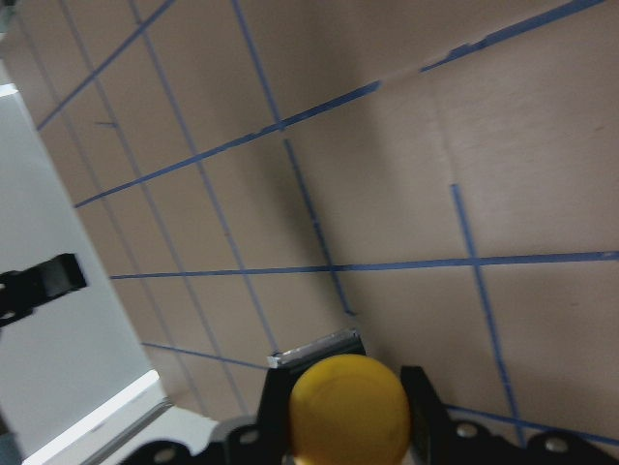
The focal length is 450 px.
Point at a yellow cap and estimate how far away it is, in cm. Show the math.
Pixel: (349, 404)
Edge pixels: (290, 409), (408, 409)
Size in pixels = 408 - 290 = 118 px
True size ≈ 3.6 cm
Depth = focal length · true size / size in pixels = 450 · 3.6 / 118 = 13.7 cm
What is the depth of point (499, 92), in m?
0.456
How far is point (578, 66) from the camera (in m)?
0.404
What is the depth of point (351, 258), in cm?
69.2
